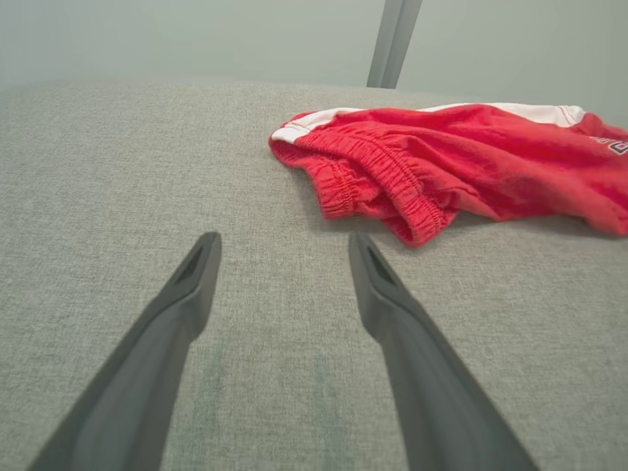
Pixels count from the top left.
[INFO] farther from camera (the point at (46,112) vs the point at (51,253)): point at (46,112)
[INFO] camera-to-point at (29,249) distance (centimetres): 16.5
[INFO] the point at (534,140) camera distance (centimetres): 23.6
